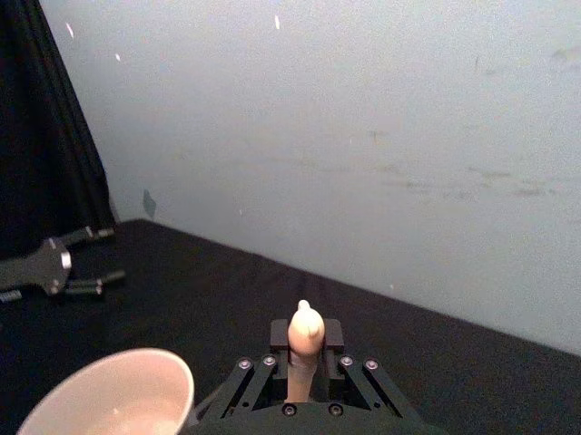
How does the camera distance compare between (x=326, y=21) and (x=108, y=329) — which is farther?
(x=108, y=329)

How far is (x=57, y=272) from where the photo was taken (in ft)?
1.252

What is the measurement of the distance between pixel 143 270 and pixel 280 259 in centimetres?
25.1

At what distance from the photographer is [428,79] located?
1.174 ft

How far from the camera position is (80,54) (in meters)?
0.808

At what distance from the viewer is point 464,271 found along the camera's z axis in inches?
16.11

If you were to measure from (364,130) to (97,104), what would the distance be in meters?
0.706

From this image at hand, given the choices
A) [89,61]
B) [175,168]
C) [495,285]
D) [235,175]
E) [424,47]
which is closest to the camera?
[424,47]

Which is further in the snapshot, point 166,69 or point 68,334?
point 166,69

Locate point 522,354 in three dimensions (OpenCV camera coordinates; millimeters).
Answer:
(240, 141, 364)

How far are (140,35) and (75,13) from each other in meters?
0.242

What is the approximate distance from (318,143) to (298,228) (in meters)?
0.146

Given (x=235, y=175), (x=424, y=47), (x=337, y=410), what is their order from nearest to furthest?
(x=337, y=410) → (x=424, y=47) → (x=235, y=175)

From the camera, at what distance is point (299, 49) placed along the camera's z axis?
440mm

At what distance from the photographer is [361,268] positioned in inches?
19.97

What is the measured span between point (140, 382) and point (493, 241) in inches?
15.00

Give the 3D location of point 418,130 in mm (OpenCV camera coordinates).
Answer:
(141, -94, 384)

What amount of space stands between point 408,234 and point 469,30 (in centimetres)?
22.5

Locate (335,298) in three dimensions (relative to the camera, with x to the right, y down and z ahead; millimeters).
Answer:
(65, 112, 493)

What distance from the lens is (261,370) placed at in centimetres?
12.9

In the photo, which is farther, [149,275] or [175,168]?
[175,168]

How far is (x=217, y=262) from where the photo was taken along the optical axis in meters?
0.635

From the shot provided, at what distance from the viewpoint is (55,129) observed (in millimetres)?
882
